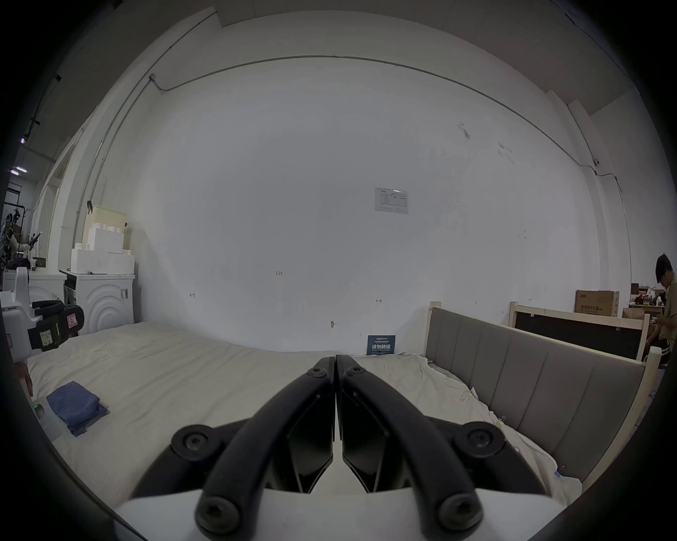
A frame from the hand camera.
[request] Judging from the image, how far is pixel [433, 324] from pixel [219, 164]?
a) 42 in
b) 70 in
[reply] b
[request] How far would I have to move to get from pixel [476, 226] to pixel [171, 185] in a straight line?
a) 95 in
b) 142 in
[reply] a
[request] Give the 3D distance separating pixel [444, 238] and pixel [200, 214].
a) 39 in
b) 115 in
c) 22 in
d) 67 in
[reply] d
